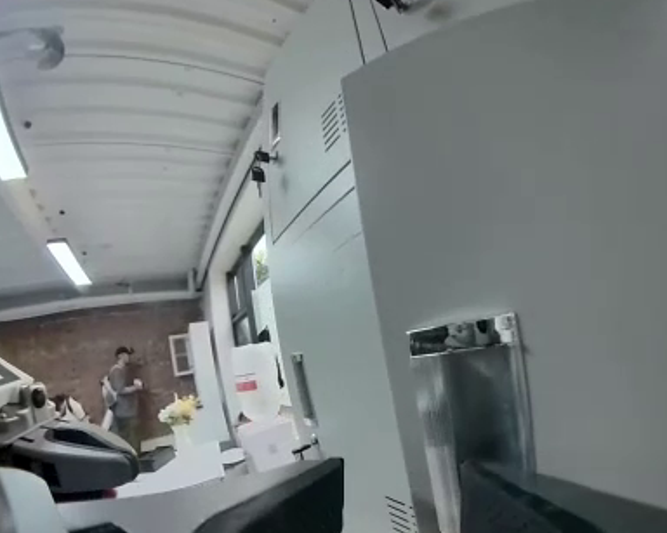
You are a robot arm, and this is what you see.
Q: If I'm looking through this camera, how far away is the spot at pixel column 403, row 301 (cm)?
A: 20.4 centimeters
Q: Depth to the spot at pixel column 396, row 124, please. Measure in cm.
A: 22.8 centimeters
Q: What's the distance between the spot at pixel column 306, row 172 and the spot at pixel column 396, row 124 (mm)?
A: 158 millimeters
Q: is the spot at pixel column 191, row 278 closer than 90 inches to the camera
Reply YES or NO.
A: NO
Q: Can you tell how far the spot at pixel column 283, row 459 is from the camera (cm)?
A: 133.2 centimeters
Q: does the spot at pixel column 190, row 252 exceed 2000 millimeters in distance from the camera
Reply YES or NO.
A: YES
